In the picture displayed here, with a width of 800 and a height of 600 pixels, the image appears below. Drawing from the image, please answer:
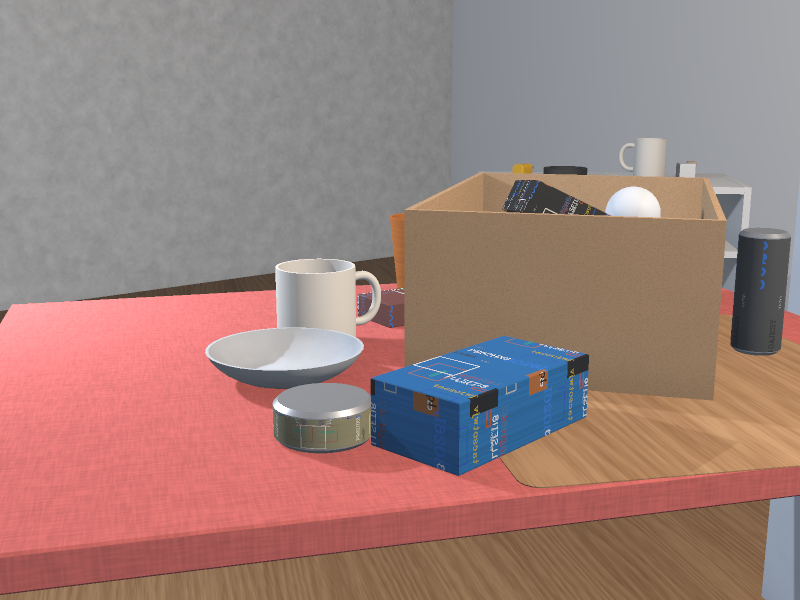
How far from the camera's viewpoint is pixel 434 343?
37.70 inches

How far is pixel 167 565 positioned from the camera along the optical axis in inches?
25.16

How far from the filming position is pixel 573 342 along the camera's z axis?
3.018 ft

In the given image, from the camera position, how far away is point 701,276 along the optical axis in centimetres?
87.5

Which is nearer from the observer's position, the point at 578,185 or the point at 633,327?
the point at 633,327

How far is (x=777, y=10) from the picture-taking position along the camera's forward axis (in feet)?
11.850

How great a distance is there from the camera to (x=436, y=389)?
744mm

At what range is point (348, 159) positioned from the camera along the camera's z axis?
4816mm

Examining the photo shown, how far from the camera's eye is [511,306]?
92.8 centimetres

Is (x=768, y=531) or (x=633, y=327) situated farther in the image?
(x=768, y=531)

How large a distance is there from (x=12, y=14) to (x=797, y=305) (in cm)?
325.7

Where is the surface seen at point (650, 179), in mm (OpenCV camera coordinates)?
(327, -157, 1248)

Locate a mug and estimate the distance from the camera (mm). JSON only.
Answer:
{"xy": [322, 295], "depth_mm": 1034}

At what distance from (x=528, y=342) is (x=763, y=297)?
12.27 inches

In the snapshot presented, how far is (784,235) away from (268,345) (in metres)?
0.562

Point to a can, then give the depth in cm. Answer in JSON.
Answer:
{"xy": [322, 417], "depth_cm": 76.4}

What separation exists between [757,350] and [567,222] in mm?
299

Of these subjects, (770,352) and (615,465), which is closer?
(615,465)

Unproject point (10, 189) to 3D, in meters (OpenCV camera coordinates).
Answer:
(-1.569, -0.445, 3.847)
